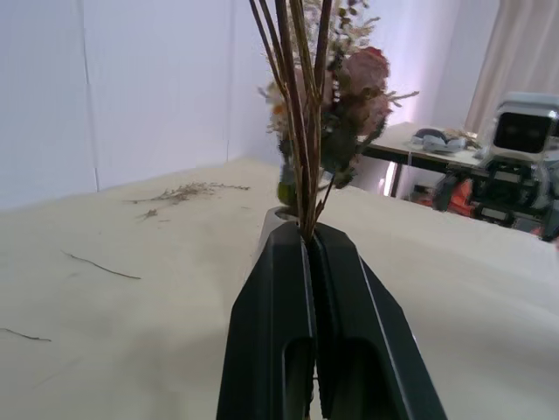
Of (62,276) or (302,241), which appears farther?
(62,276)

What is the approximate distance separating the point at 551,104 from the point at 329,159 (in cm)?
17.9

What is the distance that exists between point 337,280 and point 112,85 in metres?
0.676

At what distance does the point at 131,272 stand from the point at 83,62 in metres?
0.387

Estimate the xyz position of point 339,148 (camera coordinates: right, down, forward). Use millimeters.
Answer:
(47, -49, 267)

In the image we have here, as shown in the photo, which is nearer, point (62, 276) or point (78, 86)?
point (62, 276)

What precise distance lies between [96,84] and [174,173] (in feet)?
0.803

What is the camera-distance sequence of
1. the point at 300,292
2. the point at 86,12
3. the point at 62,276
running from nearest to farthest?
1. the point at 300,292
2. the point at 62,276
3. the point at 86,12

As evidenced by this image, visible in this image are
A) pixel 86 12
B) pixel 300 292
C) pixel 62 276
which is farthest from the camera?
pixel 86 12

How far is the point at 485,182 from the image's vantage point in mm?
302

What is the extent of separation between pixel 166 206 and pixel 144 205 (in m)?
0.038

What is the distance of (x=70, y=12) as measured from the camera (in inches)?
20.93

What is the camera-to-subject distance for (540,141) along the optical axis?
266 mm

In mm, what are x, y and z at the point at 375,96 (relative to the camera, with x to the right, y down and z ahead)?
(68, -81, 243)

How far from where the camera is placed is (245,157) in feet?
3.098

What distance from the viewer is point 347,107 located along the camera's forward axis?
25.1 cm

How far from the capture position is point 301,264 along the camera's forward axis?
0.232ft

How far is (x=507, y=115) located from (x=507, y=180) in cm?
5.5

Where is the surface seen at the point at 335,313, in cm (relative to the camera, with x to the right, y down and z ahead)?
(1.0, 1.8, 6.2)

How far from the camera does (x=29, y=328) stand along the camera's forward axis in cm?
31.5

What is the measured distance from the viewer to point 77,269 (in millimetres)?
410

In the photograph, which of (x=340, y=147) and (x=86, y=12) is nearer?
(x=340, y=147)

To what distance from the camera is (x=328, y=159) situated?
27.3 centimetres
